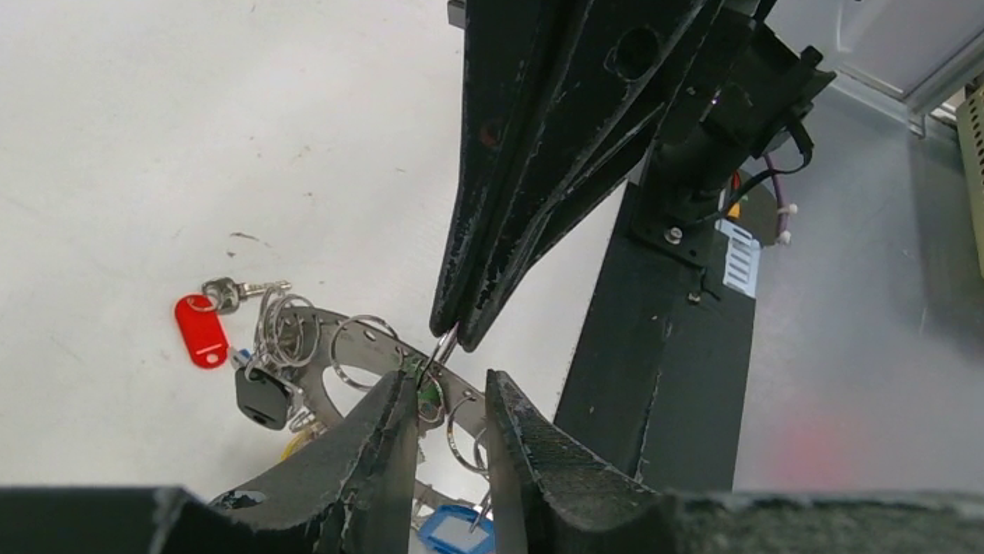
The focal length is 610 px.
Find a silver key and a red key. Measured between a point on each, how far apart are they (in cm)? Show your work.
Silver key: pixel (228, 293), depth: about 37.7 cm
Red key: pixel (203, 335), depth: about 35.8 cm
Gap in the image plane: about 2.6 cm
Depth gap = 37.7 - 35.8 = 1.9 cm
Distance = sqrt(gap in the image plane^2 + depth gap^2) = sqrt(2.6^2 + 1.9^2) = 3.2 cm
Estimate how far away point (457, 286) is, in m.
0.152
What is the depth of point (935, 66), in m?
0.653
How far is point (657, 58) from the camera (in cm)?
11.7
